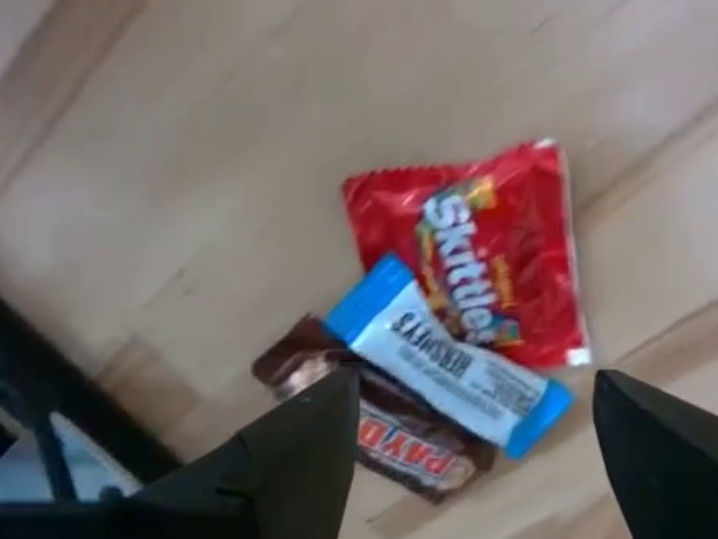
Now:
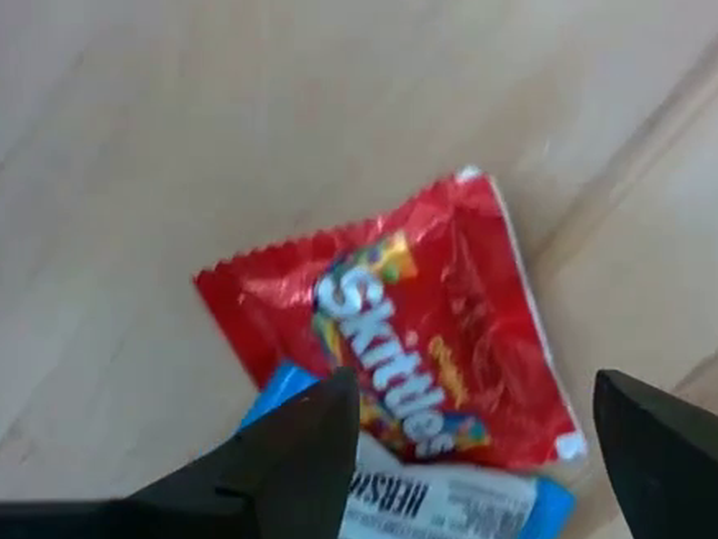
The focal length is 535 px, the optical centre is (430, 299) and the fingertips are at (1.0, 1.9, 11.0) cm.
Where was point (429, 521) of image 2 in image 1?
[468, 384]
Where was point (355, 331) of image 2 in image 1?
[444, 239]
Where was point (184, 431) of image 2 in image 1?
[304, 291]
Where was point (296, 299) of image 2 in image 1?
[407, 210]
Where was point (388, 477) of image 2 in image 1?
[449, 345]
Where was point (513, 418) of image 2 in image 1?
[541, 327]
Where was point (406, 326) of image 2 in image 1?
[480, 242]
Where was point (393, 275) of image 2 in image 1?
[478, 205]
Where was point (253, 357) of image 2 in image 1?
[367, 246]
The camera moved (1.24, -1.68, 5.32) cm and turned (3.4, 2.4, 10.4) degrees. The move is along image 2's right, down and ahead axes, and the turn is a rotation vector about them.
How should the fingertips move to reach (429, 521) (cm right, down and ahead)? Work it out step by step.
In image 1: (468, 384)
Lens distortion: small
With the camera's turn undone = (468, 384) rotated by (-3.4, -2.4, -10.4) degrees = (464, 410)
Shift in y = 410 − 521 = -111 px
Pixels from centre = 410 − 299 = 111 px
Depth = (focal length × move down − pixels from centre × move ahead) ÷ shift = (535 × (-1.68) − 111 × 5.32) ÷ (-111) = (-898.8 − 590.52) ÷ (-111) = -1489.32 ÷ (-111) = 13.4 cm
Right of the camera = (x − centre x) × depth ÷ focal length = (429 − 430) × 13.4 ÷ 535 = 0.0 cm
Down from the camera = (y − centre y) × depth ÷ focal length = (521 − 299) × 13.4 ÷ 535 = 5.6 cm
From the fingertips = (right, down, depth) − fingertips = (0.0, 5.6, 13.4) − (1.0, 1.9, 11.0) = (-1.0, 3.7, 2.4) cm
Would closing now pinch that exact spot? no
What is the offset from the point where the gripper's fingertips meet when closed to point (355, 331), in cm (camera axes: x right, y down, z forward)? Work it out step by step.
In image 1: (444, 239)
Lens distortion: small
With the camera's turn undone = (444, 239) rotated by (-3.4, -2.4, -10.4) degrees = (414, 271)
Shift in y = 271 − 331 = -60 px
Pixels from centre = 271 − 299 = -28 px
Depth = (focal length × move down − pixels from centre × move ahead) ÷ shift = (535 × (-1.68) − (-28) × 5.32) ÷ (-60) = (-898.8 − (-148.96)) ÷ (-60) = -749.84 ÷ (-60) = 12.5 cm
Right of the camera = (x − centre x) × depth ÷ focal length = (355 − 430) × 12.5 ÷ 535 = -1.8 cm
Down from the camera = (y − centre y) × depth ÷ focal length = (331 − 299) × 12.5 ÷ 535 = 0.7 cm
From the fingertips = (right, down, depth) − fingertips = (-1.8, 0.7, 12.5) − (1.0, 1.9, 11.0) = (-2.8, -1.2, 1.5) cm
Would closing now pinch that exact spot? no
